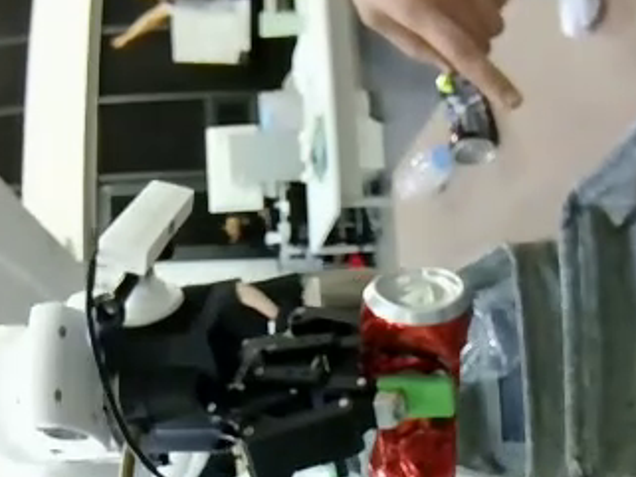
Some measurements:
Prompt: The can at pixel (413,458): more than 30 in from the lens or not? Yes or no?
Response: no

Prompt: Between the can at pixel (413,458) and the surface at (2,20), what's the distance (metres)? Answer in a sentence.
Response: In the real scene, the can at pixel (413,458) and the surface at (2,20) are separated by 7.003 m, point to point.

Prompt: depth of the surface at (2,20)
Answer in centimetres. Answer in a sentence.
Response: The distance between the lens and the surface at (2,20) is 627.8 cm.

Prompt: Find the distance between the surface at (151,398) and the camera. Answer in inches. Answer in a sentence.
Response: The range from the camera to the surface at (151,398) is 14.7 in.

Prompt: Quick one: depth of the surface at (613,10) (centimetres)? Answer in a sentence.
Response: The range from the camera to the surface at (613,10) is 55.3 cm.

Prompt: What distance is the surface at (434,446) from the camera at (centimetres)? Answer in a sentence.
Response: The estimated depth of the surface at (434,446) from the camera is 36.8 cm.

